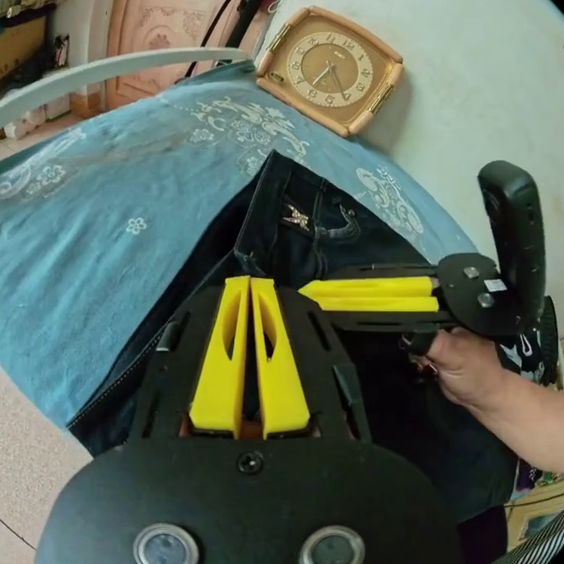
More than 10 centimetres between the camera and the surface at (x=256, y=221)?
yep

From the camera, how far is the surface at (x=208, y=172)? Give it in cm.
36.9 centimetres

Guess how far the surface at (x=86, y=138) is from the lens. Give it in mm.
279 millimetres

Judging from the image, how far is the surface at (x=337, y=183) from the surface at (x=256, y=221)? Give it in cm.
35.5 centimetres

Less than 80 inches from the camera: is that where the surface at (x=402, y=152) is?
yep

